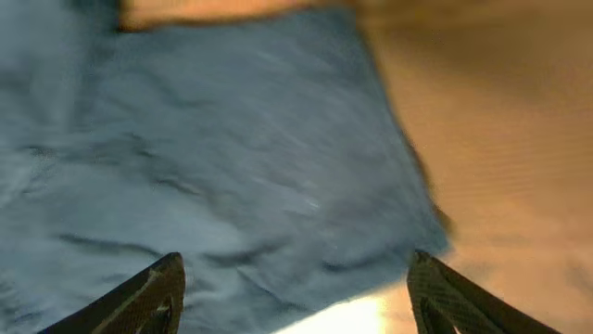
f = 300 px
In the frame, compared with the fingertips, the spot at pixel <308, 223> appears higher.
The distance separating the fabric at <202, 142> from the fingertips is 194 millimeters.
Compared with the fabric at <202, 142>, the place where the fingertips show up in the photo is lower.
